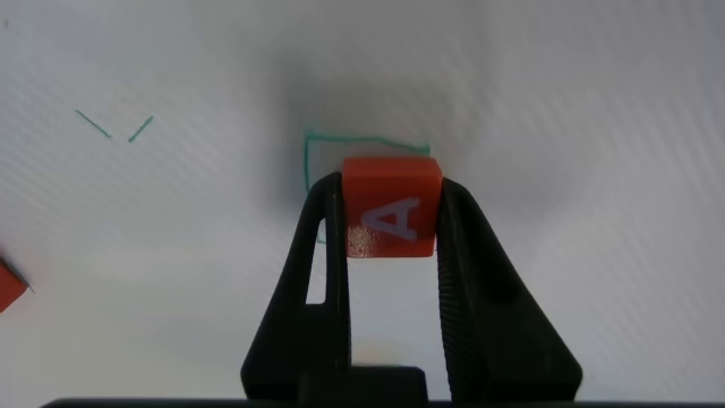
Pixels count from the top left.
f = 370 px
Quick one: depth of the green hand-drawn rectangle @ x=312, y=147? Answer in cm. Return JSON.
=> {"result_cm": 11.8}
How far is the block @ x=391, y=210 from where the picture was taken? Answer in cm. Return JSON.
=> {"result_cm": 10.9}
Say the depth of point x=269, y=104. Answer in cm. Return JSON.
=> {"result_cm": 11.1}
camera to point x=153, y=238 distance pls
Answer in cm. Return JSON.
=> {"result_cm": 13.6}
